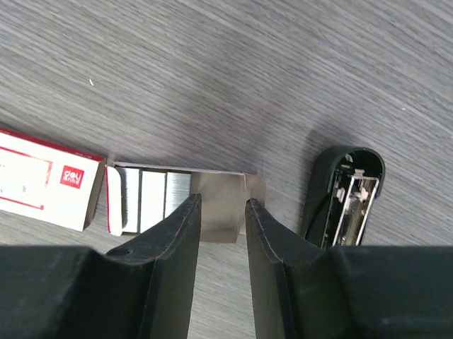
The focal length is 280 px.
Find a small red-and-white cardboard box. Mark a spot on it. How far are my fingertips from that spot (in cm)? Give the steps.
Where the fingertips would meet: pixel (222, 202), depth ≈ 14.9 cm
Small red-and-white cardboard box: pixel (51, 181), depth ≈ 13.5 cm
Forward = object depth − fingertip depth = 13.5 − 14.9 = -1.4 cm
Right of the fingertips ≈ -8.4 cm
Down from the fingertips ≈ -1.2 cm
Total distance = √(forward² + right² + down²) = √((-1.4)² + (-8.4)² + (-1.2)²) = 8.6 cm
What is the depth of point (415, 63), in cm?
13.9
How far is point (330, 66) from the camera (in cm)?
13.7
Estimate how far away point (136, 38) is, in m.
0.130
